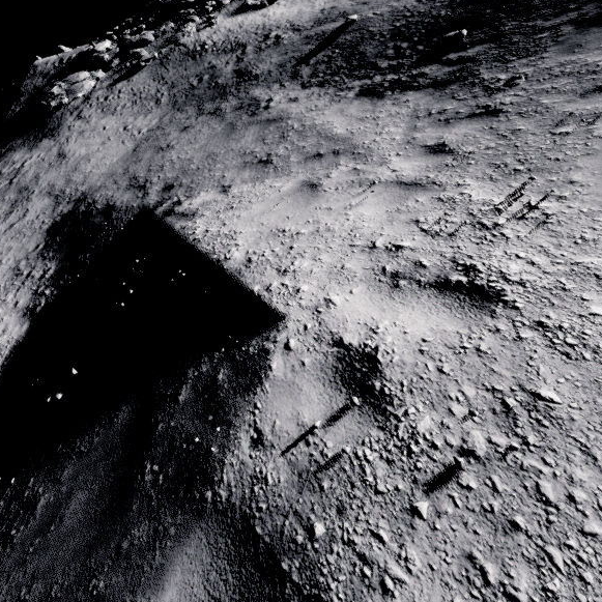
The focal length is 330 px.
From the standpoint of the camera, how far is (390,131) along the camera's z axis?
19.5 ft

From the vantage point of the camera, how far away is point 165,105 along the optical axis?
1372 cm

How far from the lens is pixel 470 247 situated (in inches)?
112

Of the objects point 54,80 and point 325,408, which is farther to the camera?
point 54,80

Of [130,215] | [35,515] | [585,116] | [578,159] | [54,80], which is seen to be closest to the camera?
[35,515]

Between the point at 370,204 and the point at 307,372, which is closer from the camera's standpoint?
the point at 307,372

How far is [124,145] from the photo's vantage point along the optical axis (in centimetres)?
1216

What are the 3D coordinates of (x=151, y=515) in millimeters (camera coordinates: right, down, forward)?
(-947, 1365, 2103)

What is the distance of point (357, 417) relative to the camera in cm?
196

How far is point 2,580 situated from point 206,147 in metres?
9.31

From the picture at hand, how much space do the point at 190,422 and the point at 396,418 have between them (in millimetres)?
1550

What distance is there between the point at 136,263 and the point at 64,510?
4361 millimetres

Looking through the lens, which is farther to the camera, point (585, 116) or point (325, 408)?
point (585, 116)

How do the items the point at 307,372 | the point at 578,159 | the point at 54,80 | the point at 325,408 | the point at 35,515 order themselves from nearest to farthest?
the point at 325,408 → the point at 307,372 → the point at 35,515 → the point at 578,159 → the point at 54,80

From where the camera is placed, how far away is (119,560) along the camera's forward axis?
200 centimetres

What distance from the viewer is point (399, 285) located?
268 cm

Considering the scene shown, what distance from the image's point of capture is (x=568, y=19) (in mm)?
6305

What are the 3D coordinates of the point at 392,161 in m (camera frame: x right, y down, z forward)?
(1.40, -2.14, 5.09)

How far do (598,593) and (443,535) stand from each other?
0.53 meters

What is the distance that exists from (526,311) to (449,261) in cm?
77

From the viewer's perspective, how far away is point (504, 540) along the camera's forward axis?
4.59 ft

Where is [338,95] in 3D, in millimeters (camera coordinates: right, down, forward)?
(933, -5090, 8259)

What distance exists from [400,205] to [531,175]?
1.36m
